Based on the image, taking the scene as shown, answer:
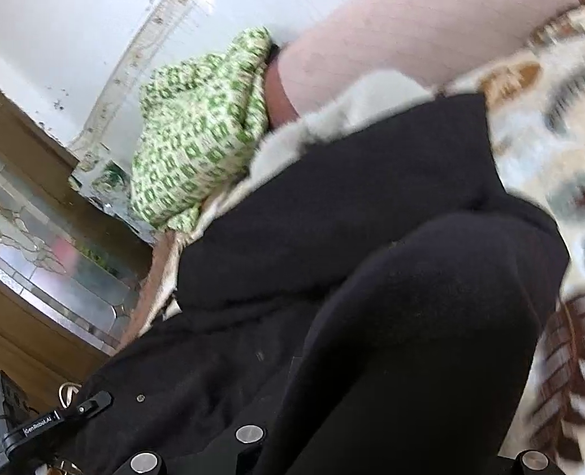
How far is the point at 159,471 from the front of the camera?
64 millimetres

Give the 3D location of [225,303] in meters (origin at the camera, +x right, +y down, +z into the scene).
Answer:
(-0.079, 0.075, 0.396)

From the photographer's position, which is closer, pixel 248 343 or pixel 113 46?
pixel 248 343

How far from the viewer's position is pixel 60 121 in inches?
47.76

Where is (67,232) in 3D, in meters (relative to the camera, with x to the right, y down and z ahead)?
(-0.889, -0.045, 1.166)

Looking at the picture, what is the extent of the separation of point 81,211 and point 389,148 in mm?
1315

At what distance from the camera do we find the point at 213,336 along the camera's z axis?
374 millimetres

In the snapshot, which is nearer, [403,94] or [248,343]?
[248,343]

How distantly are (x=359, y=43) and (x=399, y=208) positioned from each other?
0.471m

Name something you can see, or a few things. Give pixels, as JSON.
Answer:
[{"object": "garment", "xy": [367, 237]}]

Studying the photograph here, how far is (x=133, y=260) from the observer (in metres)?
1.340

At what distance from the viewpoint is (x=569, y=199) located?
0.229 meters

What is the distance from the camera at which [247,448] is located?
0.074 metres

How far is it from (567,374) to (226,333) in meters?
0.324

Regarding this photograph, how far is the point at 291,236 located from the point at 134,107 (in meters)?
1.105

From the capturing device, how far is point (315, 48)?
2.173 ft

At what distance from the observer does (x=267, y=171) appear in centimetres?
59.3

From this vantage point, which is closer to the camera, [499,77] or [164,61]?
[499,77]
